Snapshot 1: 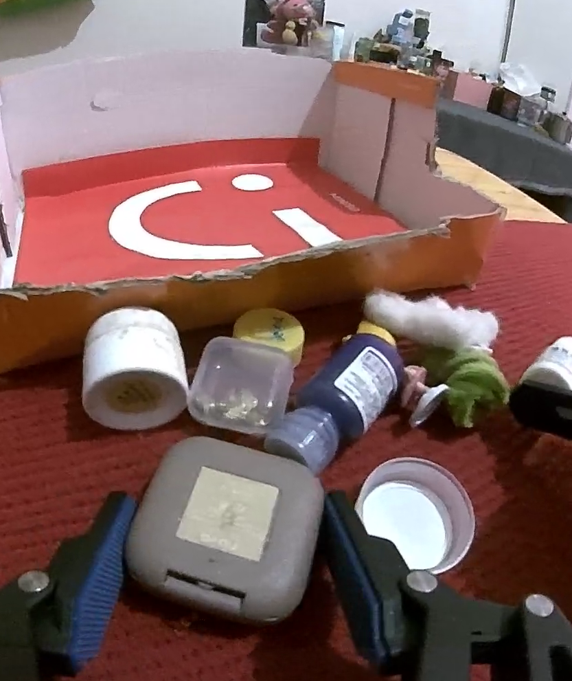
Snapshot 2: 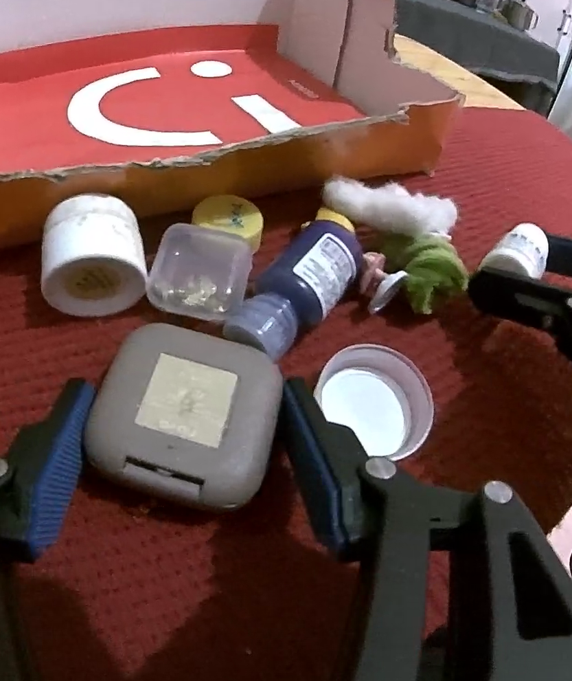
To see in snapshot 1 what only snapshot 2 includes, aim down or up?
down
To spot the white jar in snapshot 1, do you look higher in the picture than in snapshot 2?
no
